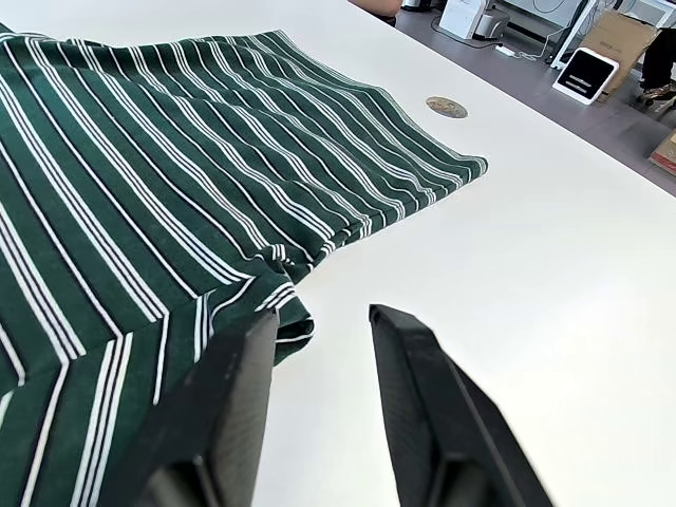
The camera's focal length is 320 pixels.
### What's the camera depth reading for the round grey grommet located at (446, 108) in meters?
The round grey grommet located at (446, 108) lies at roughly 0.372 m from the camera.

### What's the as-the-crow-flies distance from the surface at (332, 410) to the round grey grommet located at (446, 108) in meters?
The distance of the surface at (332, 410) from the round grey grommet located at (446, 108) is about 0.364 m.

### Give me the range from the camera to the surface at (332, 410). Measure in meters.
From the lens, the surface at (332, 410) is about 0.150 m away.

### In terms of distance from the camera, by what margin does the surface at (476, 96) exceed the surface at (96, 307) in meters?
Relative to the camera, the surface at (476, 96) is deeper than the surface at (96, 307) by 0.251 m.

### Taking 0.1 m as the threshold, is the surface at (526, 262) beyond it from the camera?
yes

